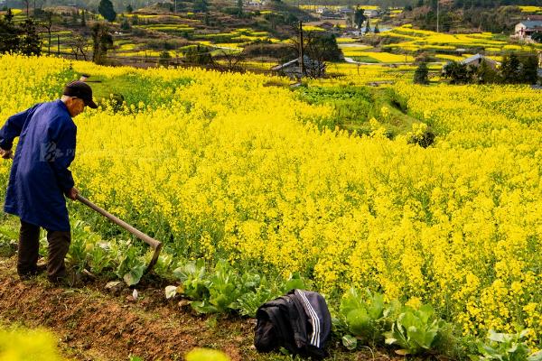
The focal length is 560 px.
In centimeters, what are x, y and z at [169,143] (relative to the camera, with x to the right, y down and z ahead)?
(-198, -71, 1084)

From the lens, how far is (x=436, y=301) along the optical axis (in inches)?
205

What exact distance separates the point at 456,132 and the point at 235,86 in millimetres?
8903

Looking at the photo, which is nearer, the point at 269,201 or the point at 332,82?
the point at 269,201

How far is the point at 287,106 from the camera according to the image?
59.1ft

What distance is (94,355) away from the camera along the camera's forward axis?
14.3 feet

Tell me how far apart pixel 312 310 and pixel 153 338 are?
131 centimetres

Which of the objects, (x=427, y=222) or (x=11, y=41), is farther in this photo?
(x=11, y=41)

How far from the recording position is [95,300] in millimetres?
5125

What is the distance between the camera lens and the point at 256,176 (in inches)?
343

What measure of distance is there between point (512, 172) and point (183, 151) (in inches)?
222

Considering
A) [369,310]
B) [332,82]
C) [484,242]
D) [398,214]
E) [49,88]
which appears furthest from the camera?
[332,82]

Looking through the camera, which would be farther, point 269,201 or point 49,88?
point 49,88

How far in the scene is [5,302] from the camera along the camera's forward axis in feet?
17.0

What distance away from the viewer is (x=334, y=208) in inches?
298

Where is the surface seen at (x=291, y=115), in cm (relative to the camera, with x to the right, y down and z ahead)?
(60, -189, 1631)

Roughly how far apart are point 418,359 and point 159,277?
266 centimetres

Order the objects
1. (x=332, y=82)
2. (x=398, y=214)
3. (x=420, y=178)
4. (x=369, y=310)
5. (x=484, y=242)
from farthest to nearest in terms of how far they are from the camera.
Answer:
(x=332, y=82)
(x=420, y=178)
(x=398, y=214)
(x=484, y=242)
(x=369, y=310)

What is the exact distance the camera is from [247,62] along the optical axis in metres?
62.4

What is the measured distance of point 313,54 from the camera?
43.8m

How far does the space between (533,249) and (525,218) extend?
39cm

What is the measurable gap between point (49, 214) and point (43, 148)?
0.61m

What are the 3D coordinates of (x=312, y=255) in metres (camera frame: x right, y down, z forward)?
(0.44, 0.80, 5.89)
